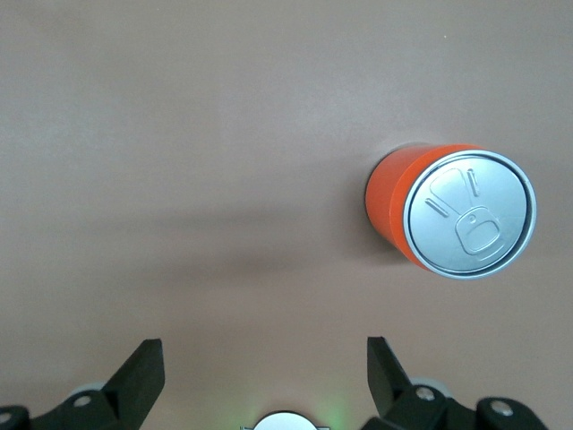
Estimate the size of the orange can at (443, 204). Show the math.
True size ~ 24.2 cm
Edge pixels: (370, 177), (530, 236)
Size in pixels = sqrt((530 - 370)**2 + (236 - 177)**2) = 171 px
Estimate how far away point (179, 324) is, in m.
0.690
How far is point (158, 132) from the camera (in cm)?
62.0
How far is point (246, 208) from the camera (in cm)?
64.2
